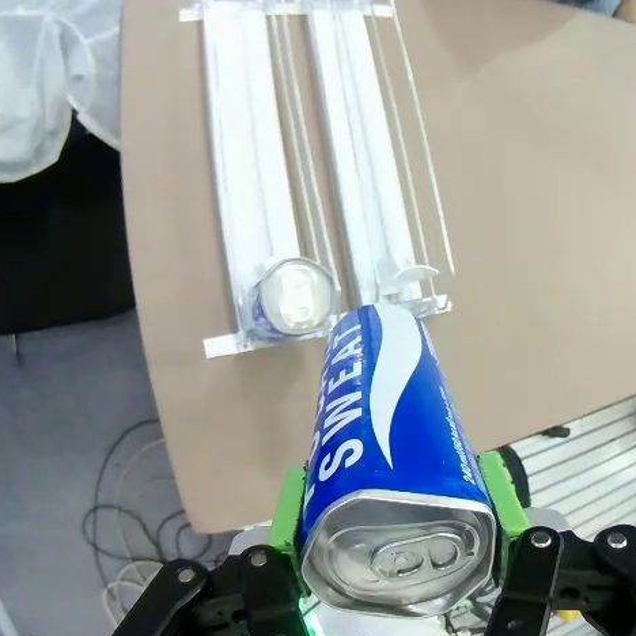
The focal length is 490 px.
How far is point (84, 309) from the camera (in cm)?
82.6
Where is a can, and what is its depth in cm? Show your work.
Position in the image: (295, 295)
Opposite edges: (293, 258), (293, 336)
Apparent size = 336 - 258 = 78 px
Physical size ≈ 5.2 cm
Depth = focal length · physical size / apparent size = 490 · 5.2 / 78 = 32.7 cm
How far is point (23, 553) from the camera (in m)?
1.058
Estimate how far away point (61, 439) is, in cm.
112.5
